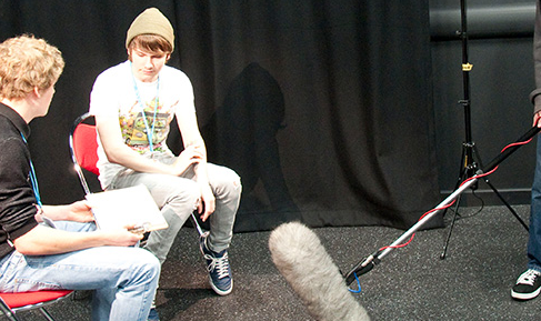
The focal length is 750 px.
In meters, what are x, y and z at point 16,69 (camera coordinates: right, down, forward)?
(-0.75, -0.27, 2.27)

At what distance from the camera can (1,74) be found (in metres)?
2.28

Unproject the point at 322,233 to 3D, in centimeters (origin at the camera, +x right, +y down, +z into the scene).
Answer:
(29, 39, 405)

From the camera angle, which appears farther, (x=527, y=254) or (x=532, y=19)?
(x=532, y=19)

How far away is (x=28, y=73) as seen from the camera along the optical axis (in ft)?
7.47

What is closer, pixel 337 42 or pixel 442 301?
pixel 442 301

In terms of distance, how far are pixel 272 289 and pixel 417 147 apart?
1.22m

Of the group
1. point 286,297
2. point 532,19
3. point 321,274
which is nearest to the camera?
point 321,274

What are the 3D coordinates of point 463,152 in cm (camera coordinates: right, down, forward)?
(98, -4, 371)

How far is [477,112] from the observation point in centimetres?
415

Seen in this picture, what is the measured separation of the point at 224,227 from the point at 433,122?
137 centimetres

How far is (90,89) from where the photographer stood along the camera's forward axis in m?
4.10

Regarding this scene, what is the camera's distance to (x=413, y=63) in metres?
3.97

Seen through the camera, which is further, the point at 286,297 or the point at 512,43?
the point at 512,43

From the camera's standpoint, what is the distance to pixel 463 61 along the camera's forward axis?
373 centimetres

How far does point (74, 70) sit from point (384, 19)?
1.68 m

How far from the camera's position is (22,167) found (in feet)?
7.35

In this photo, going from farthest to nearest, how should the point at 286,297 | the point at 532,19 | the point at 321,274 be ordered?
the point at 532,19 > the point at 286,297 > the point at 321,274

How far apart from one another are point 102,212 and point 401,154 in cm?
203

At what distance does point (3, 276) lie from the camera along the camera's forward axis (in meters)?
2.31

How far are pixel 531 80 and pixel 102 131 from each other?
94.3 inches

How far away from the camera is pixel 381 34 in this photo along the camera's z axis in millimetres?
3986

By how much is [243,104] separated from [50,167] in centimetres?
107
